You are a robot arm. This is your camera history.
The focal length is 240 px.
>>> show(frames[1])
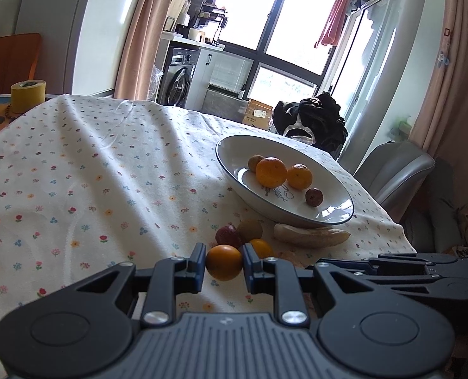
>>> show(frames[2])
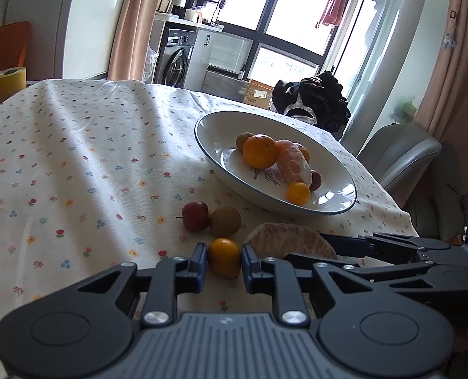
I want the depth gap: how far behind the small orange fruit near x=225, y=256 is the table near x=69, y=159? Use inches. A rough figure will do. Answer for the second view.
2
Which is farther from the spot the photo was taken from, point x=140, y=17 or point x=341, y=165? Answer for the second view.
point x=140, y=17
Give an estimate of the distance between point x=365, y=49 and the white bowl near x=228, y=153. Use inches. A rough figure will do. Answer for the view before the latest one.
80
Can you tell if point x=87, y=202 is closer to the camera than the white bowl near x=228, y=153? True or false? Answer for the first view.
true
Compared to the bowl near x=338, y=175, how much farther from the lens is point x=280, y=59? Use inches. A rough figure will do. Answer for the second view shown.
86
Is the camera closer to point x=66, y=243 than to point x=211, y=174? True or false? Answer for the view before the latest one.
true
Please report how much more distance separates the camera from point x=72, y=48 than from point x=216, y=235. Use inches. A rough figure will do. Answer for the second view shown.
18
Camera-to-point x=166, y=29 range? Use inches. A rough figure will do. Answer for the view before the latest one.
55
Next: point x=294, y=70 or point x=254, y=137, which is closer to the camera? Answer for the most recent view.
point x=254, y=137
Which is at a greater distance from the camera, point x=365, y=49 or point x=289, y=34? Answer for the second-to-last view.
point x=289, y=34
